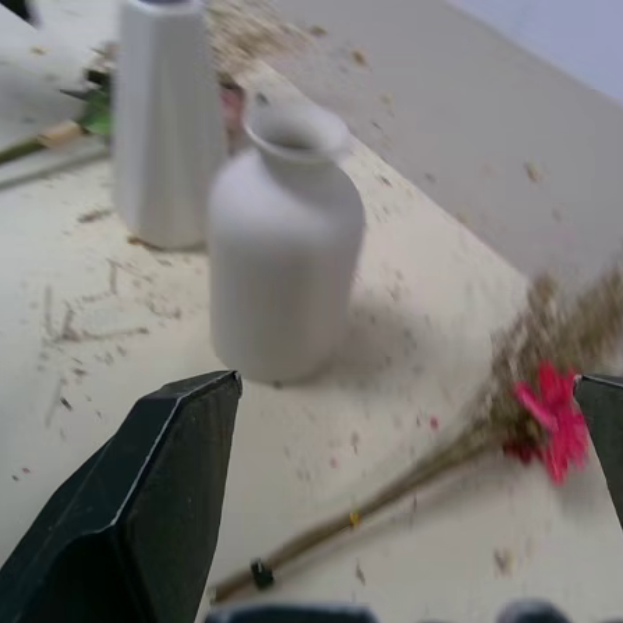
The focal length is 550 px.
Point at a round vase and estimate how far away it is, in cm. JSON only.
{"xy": [283, 250], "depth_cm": 24.4}
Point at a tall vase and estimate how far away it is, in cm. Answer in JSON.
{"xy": [167, 120], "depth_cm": 30.5}
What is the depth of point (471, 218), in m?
0.471
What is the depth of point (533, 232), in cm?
47.8
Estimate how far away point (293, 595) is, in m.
0.246
